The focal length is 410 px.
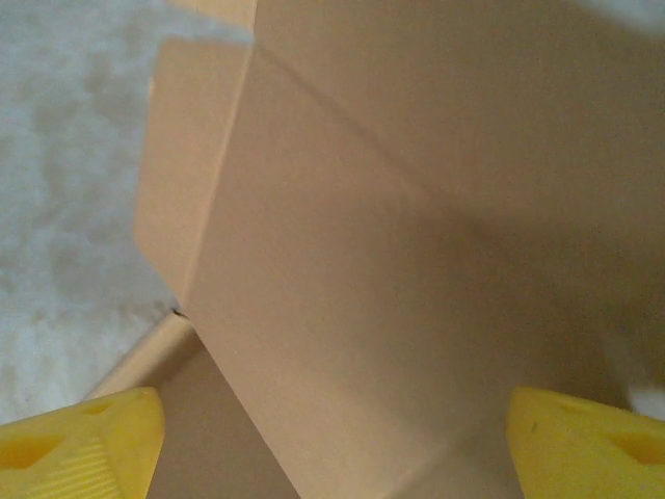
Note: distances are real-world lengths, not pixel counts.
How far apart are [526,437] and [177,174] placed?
0.570 ft

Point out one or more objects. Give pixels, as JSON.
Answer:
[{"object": "lid panel", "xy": [396, 238]}]

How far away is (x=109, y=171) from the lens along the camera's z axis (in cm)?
36.8

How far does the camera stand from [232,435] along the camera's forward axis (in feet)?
0.840

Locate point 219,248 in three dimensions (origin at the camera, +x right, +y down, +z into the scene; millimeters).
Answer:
(-52, -2, 187)

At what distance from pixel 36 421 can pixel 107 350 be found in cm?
27.2

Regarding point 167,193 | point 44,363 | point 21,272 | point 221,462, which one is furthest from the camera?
point 21,272

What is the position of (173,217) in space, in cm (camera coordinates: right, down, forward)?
(-8.0, -1.8, 20.4)

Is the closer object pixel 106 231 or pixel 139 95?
pixel 106 231

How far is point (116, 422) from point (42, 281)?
0.361 m

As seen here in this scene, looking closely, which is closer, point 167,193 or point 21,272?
point 167,193

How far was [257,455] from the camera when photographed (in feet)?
0.808

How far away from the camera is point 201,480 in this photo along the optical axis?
255mm

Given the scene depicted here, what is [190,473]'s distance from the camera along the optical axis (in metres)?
0.259

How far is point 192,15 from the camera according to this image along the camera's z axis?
384mm

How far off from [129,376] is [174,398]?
37 millimetres

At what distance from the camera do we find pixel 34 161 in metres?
0.414

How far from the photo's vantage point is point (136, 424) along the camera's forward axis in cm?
8.2
